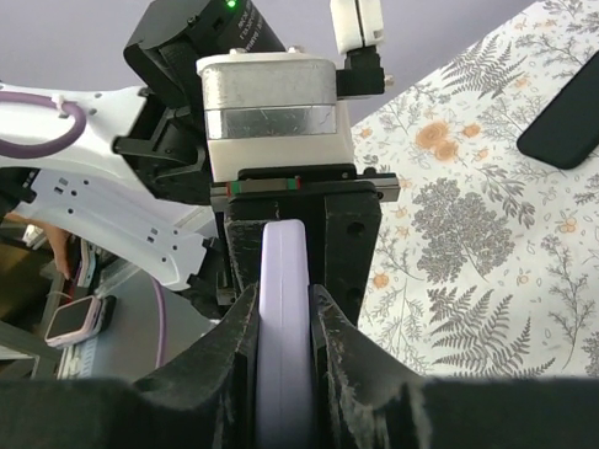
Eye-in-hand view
How far do you reckon the black phone at (594, 87) is from the point at (309, 47)?
(1) 9 inches
(2) 15 inches
2

How far do you reckon the point at (450, 357) is from the point at (593, 171)?
(1) 5 inches
(2) 9 inches
2

How far do you reckon the point at (493, 158) is from the point at (345, 365)?
(1) 36 inches
(2) 101 inches
(3) 60 inches
(4) 21 inches
4

What's the extra depth of the point at (303, 311) beyond the point at (345, 365) in inches? Roughly is fine.
1 inch

Compute the depth of the black phone at (594, 87) in camera coordinates.
(1) 82 inches
(2) 10 inches
(3) 20 inches
(4) 41 inches
3

What's the camera's distance to the point at (450, 357)?
(1) 6 inches
(2) 19 inches
(3) 3 inches
(4) 10 inches
2

